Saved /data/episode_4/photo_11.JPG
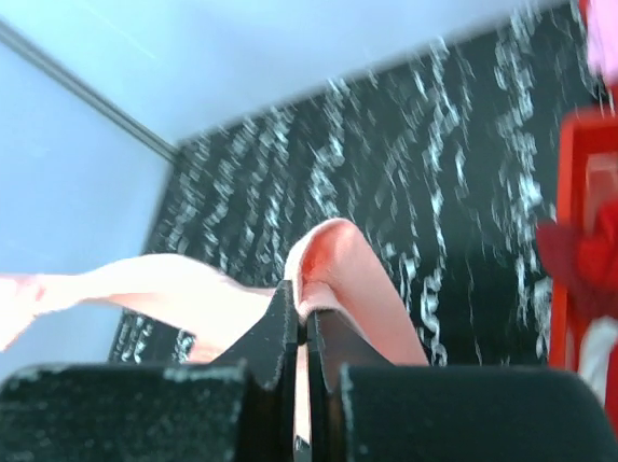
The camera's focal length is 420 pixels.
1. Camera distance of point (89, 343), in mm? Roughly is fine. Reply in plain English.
The distance from the camera to point (89, 343) is 919 millimeters.
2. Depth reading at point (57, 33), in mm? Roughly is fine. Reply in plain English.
In this image, the depth of point (57, 33) is roughly 855 millimeters.
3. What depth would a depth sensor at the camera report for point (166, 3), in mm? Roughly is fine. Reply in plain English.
From the viewpoint of this photo, point (166, 3) is 767 millimeters away.
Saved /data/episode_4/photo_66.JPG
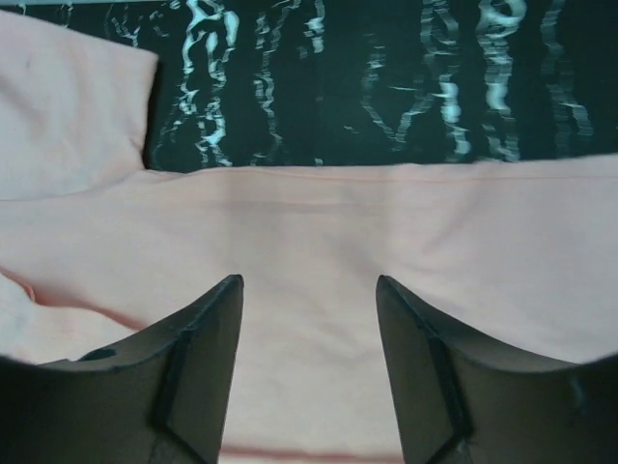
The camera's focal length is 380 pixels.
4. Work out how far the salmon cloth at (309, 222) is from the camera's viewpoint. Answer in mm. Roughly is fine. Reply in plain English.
The z-distance from the camera to the salmon cloth at (309, 222) is 263 millimeters.
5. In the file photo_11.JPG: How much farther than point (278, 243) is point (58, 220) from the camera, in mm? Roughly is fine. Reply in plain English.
The depth of point (58, 220) exceeds that of point (278, 243) by 135 millimeters.
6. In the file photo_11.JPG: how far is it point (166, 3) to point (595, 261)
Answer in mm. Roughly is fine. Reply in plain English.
Going straight from point (166, 3) to point (595, 261) covers 788 millimeters.
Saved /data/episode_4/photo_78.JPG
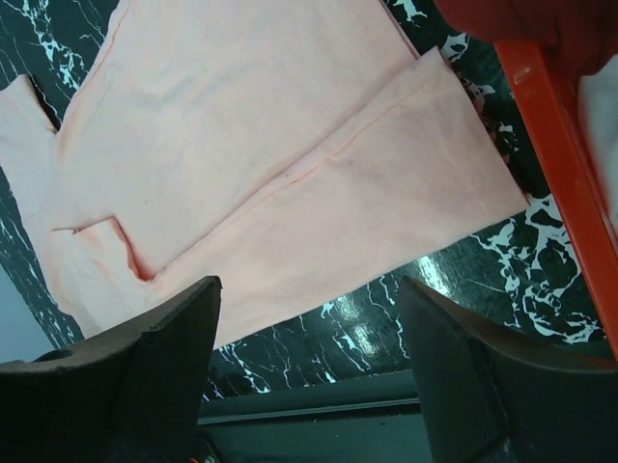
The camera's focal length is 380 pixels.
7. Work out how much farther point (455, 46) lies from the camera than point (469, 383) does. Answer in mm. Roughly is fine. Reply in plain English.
How much farther point (455, 46) is than point (469, 383) from the camera: 142 millimeters.
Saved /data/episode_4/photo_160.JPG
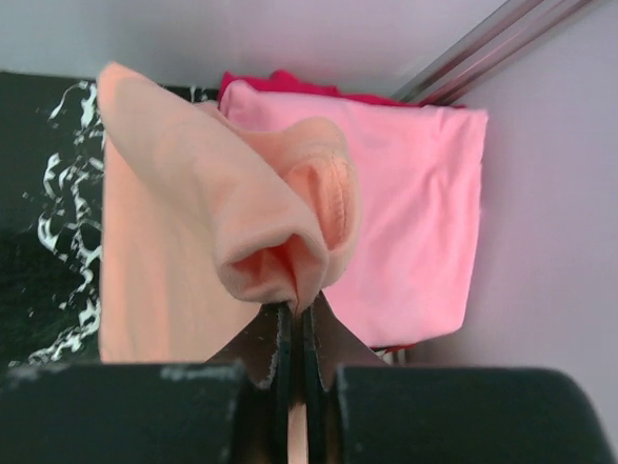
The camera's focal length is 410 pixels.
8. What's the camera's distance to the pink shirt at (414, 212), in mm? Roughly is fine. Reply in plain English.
The distance between the camera and the pink shirt at (414, 212) comes out to 355 millimeters.
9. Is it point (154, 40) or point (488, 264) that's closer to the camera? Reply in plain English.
Looking at point (154, 40) and point (488, 264), what sits nearer the lens is point (154, 40).
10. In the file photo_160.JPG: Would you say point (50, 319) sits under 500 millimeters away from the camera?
yes
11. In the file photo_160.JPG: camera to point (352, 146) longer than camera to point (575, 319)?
yes
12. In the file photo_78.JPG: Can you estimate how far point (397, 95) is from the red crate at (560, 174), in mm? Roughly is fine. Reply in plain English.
The Euclidean distance from the red crate at (560, 174) to point (397, 95) measures 116 millimeters.
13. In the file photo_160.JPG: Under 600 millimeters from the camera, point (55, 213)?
yes
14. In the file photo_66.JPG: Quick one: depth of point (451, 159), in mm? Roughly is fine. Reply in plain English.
The picture puts point (451, 159) at a depth of 258 millimeters.
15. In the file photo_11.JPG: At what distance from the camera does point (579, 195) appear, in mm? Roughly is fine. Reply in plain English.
From the lens, point (579, 195) is about 481 millimeters away.
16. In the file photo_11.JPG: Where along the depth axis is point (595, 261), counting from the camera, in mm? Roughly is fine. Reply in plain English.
The distance between the camera and point (595, 261) comes out to 433 millimeters.
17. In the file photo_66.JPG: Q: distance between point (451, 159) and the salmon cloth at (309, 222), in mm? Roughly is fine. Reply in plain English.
In the real scene, point (451, 159) and the salmon cloth at (309, 222) are separated by 107 millimeters, point to point.
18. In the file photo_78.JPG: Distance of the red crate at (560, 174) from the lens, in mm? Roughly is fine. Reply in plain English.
The camera is separated from the red crate at (560, 174) by 163 millimeters.
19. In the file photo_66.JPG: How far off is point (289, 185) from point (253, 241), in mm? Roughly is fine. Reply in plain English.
distance from point (253, 241) to point (289, 185) is roughly 46 millimeters
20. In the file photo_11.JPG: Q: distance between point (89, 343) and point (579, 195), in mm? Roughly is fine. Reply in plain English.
The actual distance between point (89, 343) and point (579, 195) is close to 952 millimeters.
